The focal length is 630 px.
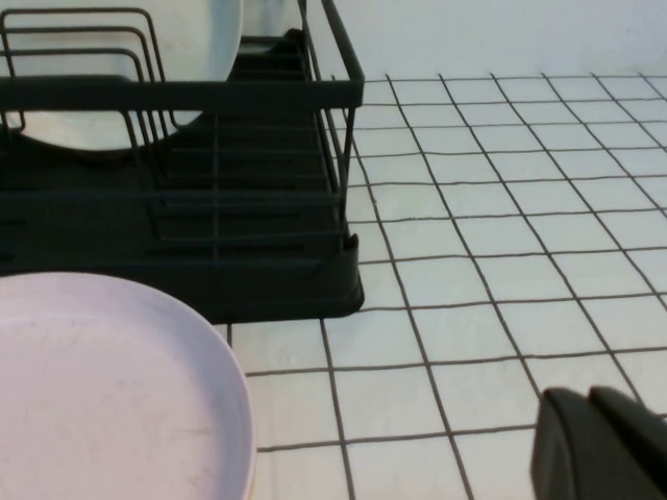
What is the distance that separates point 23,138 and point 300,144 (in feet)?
0.577

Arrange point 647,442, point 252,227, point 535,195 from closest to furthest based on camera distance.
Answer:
point 647,442
point 252,227
point 535,195

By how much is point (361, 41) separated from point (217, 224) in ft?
0.847

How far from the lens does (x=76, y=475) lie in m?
0.256

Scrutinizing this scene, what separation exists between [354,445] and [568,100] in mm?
387

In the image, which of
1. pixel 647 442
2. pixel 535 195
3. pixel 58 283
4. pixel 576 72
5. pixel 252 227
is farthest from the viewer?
pixel 576 72

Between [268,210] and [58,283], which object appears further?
[268,210]

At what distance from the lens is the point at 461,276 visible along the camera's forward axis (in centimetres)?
36.8

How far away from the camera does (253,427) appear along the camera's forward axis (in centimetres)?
24.6

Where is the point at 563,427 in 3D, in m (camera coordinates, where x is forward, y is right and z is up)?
(0.098, 0.037, -0.026)

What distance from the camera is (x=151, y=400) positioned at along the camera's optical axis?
0.921 ft

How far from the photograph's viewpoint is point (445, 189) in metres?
0.433

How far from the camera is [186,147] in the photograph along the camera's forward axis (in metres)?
0.419

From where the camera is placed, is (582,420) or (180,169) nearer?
(582,420)

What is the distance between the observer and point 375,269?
0.369m

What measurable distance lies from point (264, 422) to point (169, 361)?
0.052 m

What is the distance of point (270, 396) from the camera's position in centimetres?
29.8

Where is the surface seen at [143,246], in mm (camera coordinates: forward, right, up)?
(344, -99, 6)

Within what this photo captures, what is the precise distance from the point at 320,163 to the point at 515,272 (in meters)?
0.143

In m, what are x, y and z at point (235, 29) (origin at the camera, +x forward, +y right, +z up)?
(0.372, -0.053, 0.134)

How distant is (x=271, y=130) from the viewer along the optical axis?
1.454 feet

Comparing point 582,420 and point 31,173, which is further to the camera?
point 31,173

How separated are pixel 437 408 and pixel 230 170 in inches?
8.05
